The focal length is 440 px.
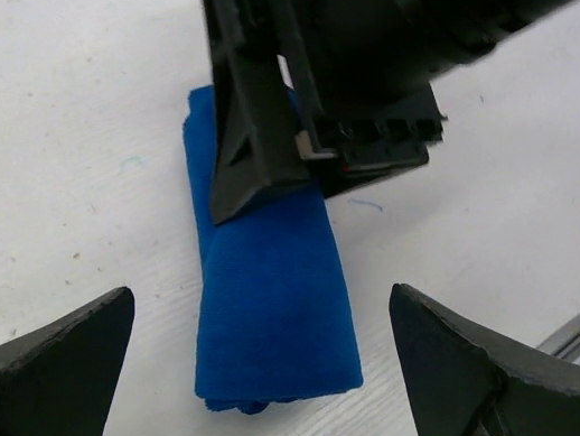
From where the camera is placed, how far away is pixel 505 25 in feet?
0.413

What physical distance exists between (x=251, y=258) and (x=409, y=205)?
137 millimetres

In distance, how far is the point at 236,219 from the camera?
20.9 centimetres

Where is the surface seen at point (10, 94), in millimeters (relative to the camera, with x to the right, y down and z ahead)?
(-176, -77, 271)

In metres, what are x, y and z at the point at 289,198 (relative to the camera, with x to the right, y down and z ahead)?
(0.000, -0.009, 0.208)

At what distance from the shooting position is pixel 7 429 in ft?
0.254

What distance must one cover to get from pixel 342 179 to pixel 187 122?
92 mm

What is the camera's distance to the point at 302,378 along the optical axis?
195 millimetres

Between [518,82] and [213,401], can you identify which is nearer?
[213,401]

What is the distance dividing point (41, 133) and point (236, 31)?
0.174 metres

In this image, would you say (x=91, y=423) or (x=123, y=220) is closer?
(x=91, y=423)

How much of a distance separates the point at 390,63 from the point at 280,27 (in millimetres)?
41

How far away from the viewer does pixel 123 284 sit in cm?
24.7

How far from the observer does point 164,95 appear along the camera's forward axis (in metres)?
0.289

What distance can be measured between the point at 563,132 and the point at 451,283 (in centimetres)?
16.4

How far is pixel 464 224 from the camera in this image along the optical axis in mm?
298

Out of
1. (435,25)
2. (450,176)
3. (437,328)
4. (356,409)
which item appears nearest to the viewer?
(437,328)

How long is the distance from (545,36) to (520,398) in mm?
395

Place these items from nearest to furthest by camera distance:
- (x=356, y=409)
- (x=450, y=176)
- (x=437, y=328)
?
(x=437, y=328)
(x=356, y=409)
(x=450, y=176)

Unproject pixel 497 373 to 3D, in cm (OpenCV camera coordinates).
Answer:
(3.7, 2.8, 7.8)

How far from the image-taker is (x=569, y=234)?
1.019ft

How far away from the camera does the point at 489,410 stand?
8.0 centimetres

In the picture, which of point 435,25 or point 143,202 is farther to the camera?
point 143,202
